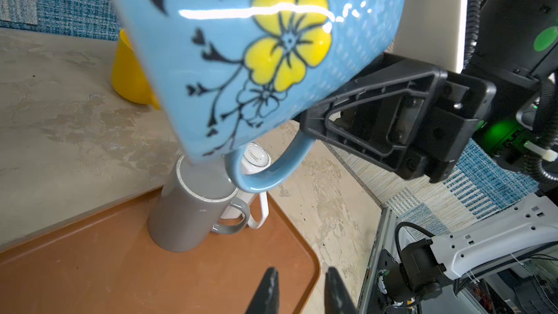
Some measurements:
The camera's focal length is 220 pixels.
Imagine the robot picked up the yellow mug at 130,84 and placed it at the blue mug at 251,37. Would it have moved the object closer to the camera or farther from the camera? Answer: closer
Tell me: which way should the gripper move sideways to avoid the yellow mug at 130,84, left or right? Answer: right
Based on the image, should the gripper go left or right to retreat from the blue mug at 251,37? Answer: right
